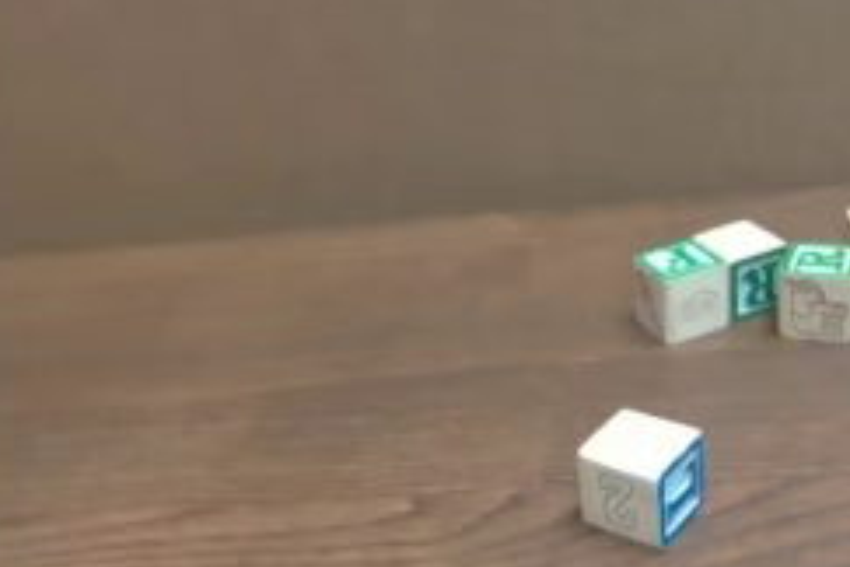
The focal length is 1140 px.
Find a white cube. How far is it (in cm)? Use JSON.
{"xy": [645, 470], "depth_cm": 35.4}
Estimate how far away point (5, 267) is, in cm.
65.1
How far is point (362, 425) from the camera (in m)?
0.45
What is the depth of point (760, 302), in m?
0.47
